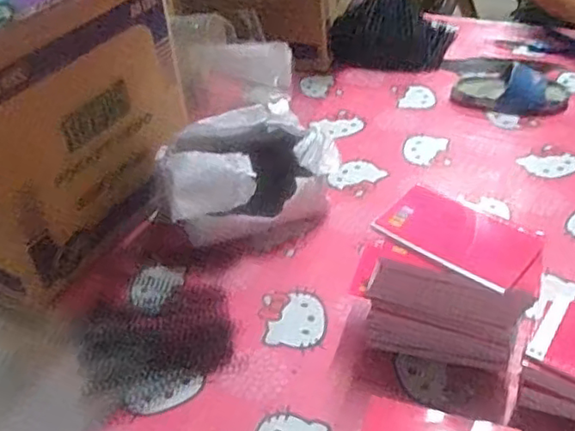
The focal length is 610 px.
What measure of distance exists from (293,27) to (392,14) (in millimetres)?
212

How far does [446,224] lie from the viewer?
1.814 ft

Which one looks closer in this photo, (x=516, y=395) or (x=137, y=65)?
(x=516, y=395)

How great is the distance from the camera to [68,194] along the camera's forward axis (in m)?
0.683

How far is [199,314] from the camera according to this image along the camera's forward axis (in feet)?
2.251

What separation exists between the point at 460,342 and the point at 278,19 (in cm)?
70.5

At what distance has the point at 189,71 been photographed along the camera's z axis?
95.0cm

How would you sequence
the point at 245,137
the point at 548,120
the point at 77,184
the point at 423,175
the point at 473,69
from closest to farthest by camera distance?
1. the point at 77,184
2. the point at 245,137
3. the point at 423,175
4. the point at 548,120
5. the point at 473,69

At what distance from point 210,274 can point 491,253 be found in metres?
0.347

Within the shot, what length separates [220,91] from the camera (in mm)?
972

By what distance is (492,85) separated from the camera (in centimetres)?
102.8

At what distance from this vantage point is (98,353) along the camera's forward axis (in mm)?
660

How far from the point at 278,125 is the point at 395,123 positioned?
0.282m

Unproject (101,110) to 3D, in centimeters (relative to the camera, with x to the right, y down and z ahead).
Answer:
(-21.1, -11.9, 69.3)

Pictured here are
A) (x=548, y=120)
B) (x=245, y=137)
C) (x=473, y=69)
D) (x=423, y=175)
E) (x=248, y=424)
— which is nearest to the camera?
(x=248, y=424)

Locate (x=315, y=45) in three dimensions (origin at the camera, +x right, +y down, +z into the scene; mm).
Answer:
(50, -302, 1087)

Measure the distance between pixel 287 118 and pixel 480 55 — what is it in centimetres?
54.8

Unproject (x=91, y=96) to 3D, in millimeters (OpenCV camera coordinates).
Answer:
(-216, -131, 675)

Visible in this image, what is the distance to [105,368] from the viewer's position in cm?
64.1

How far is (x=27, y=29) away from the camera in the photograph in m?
0.580

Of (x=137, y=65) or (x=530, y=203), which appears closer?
(x=137, y=65)

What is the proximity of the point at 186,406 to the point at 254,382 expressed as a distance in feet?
0.232

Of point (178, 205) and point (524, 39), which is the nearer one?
point (178, 205)
